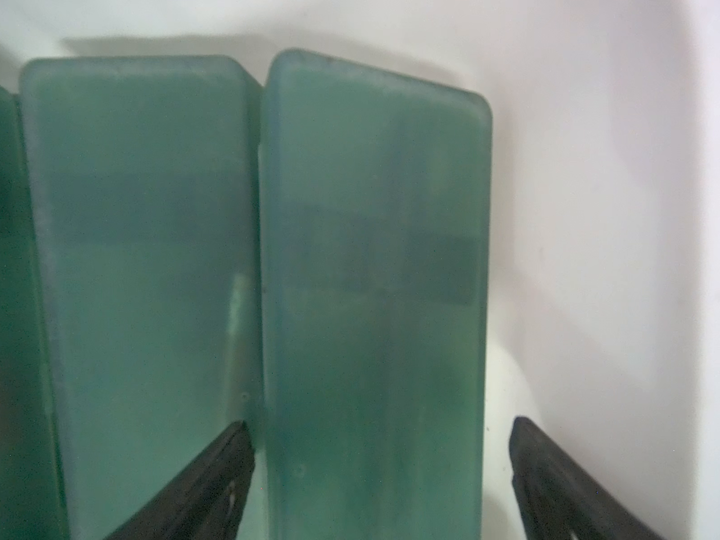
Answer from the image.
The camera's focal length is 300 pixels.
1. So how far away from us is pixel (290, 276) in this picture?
About 8.8 centimeters.
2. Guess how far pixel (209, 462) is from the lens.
That's 7.9 centimeters.
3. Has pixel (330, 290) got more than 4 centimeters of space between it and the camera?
yes
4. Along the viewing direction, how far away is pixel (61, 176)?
Roughly 9.6 centimeters from the viewpoint.
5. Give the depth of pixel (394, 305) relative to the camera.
Its depth is about 9.4 centimeters.
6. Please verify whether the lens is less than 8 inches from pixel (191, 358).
yes
